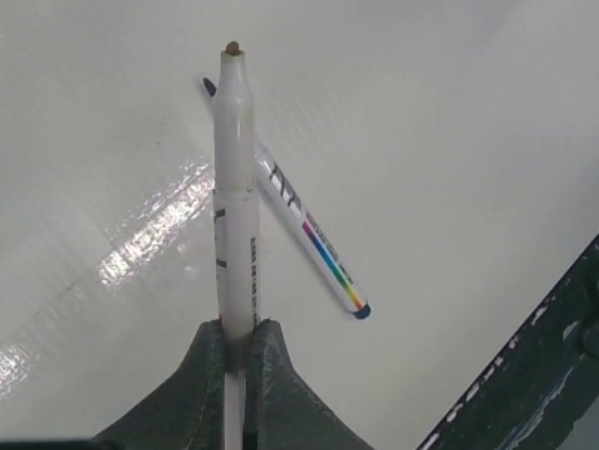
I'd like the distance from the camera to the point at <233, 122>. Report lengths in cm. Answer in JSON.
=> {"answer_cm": 11.6}
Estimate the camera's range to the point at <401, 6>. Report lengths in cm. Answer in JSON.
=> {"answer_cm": 26.3}
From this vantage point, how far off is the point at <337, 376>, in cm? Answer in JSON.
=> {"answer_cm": 28.7}
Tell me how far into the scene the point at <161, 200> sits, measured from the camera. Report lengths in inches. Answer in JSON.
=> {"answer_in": 8.5}
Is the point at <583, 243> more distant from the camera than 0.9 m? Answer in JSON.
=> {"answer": false}
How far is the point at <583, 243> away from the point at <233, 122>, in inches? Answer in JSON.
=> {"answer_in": 13.7}
